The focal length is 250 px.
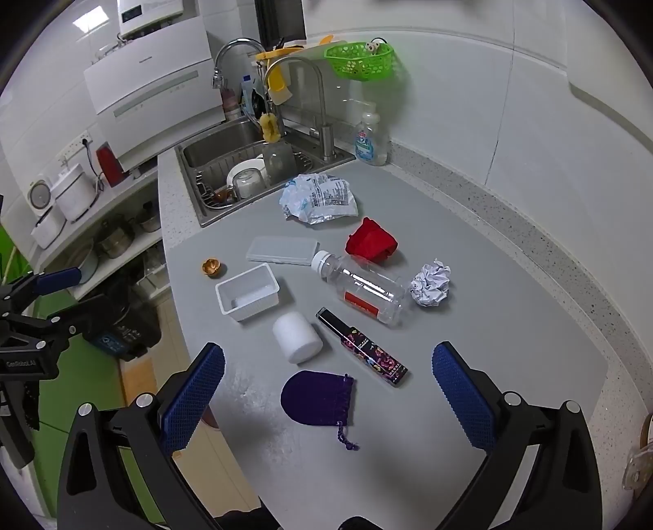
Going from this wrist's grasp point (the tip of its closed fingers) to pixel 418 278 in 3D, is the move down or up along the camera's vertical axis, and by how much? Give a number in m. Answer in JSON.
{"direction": "up", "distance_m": 0.034}

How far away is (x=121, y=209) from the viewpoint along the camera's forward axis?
41.85 inches

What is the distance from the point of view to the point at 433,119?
0.39 m

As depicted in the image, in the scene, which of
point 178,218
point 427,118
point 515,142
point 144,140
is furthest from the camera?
point 144,140

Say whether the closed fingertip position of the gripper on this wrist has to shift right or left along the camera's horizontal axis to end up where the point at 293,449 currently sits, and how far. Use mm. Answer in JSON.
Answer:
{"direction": "left", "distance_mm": 40}

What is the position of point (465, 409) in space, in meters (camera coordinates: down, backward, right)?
(0.049, -0.073, 0.050)

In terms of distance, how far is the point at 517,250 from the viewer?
0.36 metres

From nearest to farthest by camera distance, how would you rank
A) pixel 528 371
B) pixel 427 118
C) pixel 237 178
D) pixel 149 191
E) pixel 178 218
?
pixel 528 371 → pixel 427 118 → pixel 178 218 → pixel 237 178 → pixel 149 191

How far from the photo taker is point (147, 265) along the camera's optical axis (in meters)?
1.24

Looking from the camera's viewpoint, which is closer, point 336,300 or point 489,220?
point 336,300

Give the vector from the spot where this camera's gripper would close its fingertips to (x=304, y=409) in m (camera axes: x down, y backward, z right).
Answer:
(0.108, -0.114, -0.028)

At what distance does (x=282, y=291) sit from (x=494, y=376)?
0.31 meters

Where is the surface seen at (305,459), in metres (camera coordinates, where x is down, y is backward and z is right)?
(0.194, -0.212, -0.026)

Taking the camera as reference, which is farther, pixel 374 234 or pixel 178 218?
pixel 178 218

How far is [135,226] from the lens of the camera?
45.91 inches

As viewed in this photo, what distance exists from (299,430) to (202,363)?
200 millimetres

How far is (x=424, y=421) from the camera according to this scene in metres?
0.23

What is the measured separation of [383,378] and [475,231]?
1.027ft

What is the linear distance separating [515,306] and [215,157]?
3.913ft

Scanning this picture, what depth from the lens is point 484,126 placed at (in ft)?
1.00

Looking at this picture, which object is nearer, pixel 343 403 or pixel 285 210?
pixel 343 403

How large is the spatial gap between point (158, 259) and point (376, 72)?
1.48 m

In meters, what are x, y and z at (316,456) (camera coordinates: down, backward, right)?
(0.190, -0.215, -0.014)

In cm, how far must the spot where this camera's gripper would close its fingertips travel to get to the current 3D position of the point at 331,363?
16.5

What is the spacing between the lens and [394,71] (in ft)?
1.23

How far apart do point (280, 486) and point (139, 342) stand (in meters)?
1.38

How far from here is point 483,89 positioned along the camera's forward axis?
10.32 inches
